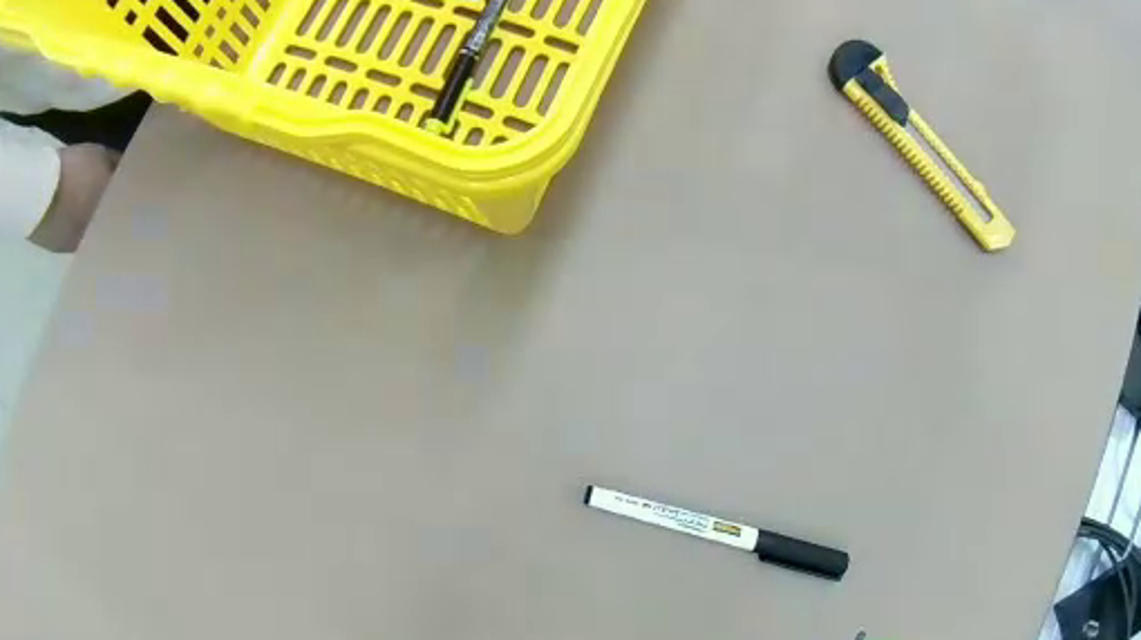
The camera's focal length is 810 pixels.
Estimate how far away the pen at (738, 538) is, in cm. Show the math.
True size: about 13.6 cm
Opposite edges: (587, 496), (846, 568)
Apparent size = sqrt((846 - 587)^2 + (568 - 496)^2) = 269 px
Depth = focal length * true size / apparent size = 810 * 13.6 / 269 = 41.0 cm
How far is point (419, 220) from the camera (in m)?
0.405
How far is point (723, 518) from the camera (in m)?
0.402
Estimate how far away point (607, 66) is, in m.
0.221
